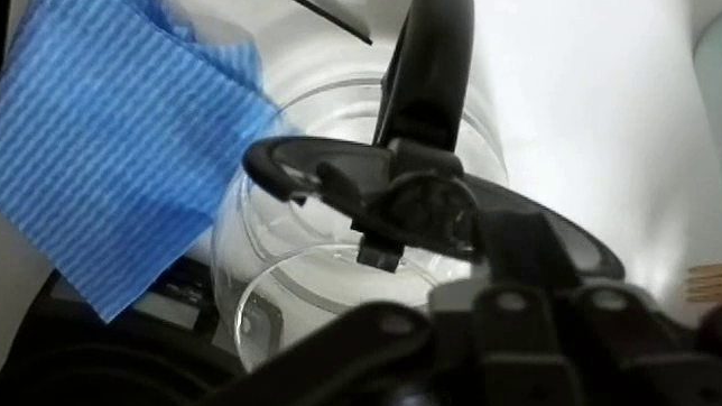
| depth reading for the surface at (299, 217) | 0.490 m. |
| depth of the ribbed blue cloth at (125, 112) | 0.469 m. |
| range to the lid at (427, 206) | 0.238 m. |
